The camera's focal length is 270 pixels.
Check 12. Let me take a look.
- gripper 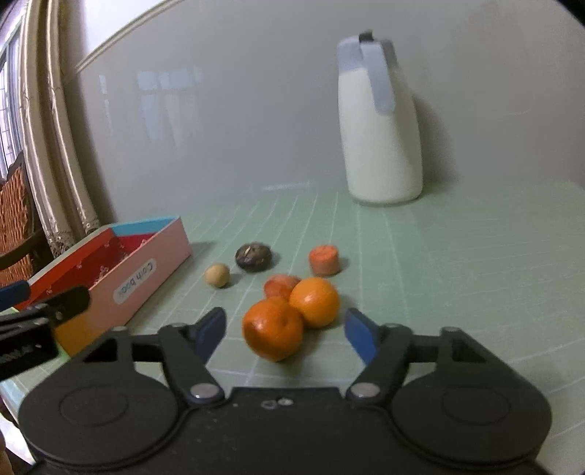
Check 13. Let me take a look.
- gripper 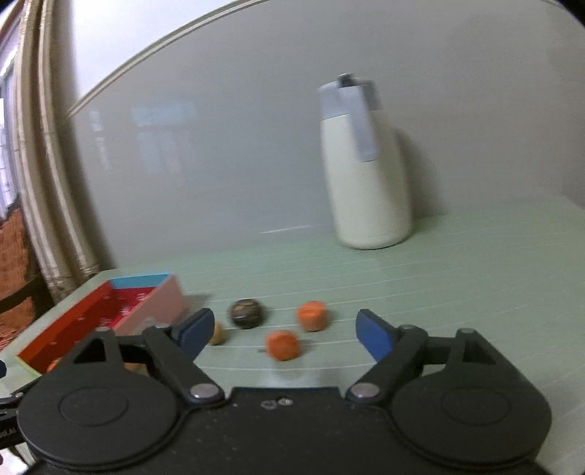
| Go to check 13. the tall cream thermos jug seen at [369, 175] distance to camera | 36.7 centimetres |
